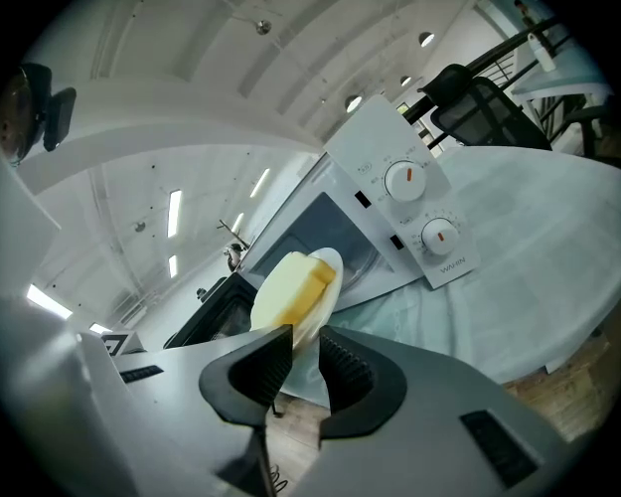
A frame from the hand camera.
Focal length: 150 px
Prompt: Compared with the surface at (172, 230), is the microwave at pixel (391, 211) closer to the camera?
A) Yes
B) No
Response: A

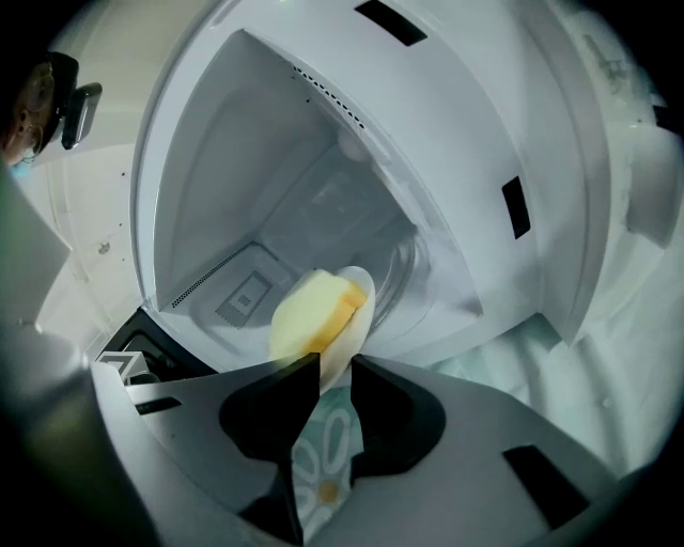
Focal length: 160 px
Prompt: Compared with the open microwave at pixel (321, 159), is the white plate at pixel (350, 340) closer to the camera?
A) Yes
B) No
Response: A

